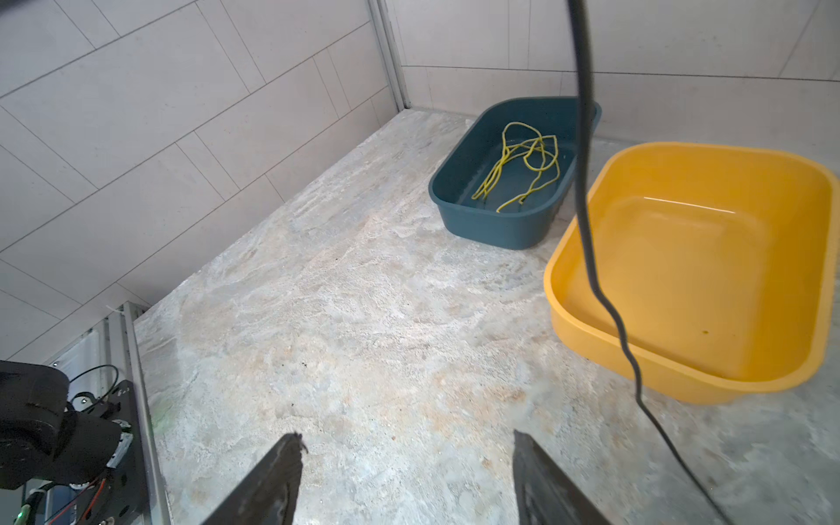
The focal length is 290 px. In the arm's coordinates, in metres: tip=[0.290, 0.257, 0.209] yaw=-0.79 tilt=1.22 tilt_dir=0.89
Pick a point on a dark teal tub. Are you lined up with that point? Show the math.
Dark teal tub: pixel (514, 228)
Spot straight below the gripper: (470, 522)
Gap right in the picture ≈ 0.095 m
Gap up in the picture ≈ 0.241 m
Picture right, in the arm's axes = (cos(yaw), sin(yaw)) = (cos(-0.79), sin(-0.79)) = (0.704, -0.710)
Picture up, in the arm's axes = (-sin(yaw), cos(yaw)) = (0.710, 0.704)
Move = gap right × picture right + gap up × picture up = 0.095 × (0.704, -0.710) + 0.241 × (0.710, 0.704) = (0.238, 0.102) m
New position = tip + move = (0.290, 0.257) + (0.238, 0.102) = (0.528, 0.359) m
Distance to move = √(0.238² + 0.102²) = 0.259 m
Lined up (within 0.02 m)? 0.259 ≥ 0.02, so no
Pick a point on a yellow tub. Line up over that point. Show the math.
Yellow tub: pixel (715, 221)
Spot straight below the gripper: (470, 522)
Gap right in the picture ≈ 0.297 m
Gap up in the picture ≈ 0.228 m
Picture right, in the arm's axes = (cos(yaw), sin(yaw)) = (cos(-0.79), sin(-0.79)) = (0.704, -0.710)
Picture up, in the arm's axes = (-sin(yaw), cos(yaw)) = (0.710, 0.704)
Move = gap right × picture right + gap up × picture up = 0.297 × (0.704, -0.710) + 0.228 × (0.710, 0.704) = (0.371, -0.050) m
New position = tip + move = (0.290, 0.257) + (0.371, -0.050) = (0.661, 0.207) m
Distance to move = √(0.371² + (-0.050)²) = 0.374 m
Lined up before moving (within 0.02 m)? 0.374 ≥ 0.02, so no
